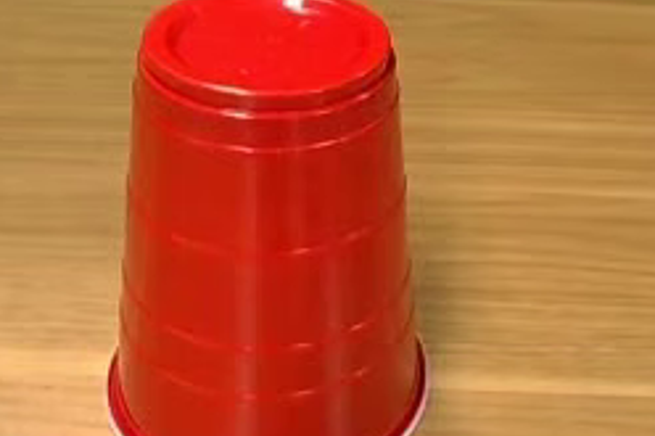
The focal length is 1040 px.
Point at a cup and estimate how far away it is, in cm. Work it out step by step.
Location: (268, 381)
Opposite edges: (125, 244), (405, 244)
Size in the image = 405 - 125 = 280 px
Actual size ≈ 7.1 cm
Depth = focal length · actual size / size in the image = 1040 · 7.1 / 280 = 26.4 cm
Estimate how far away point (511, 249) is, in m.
0.376
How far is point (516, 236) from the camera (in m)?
0.382
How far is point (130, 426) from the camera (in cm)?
28.5
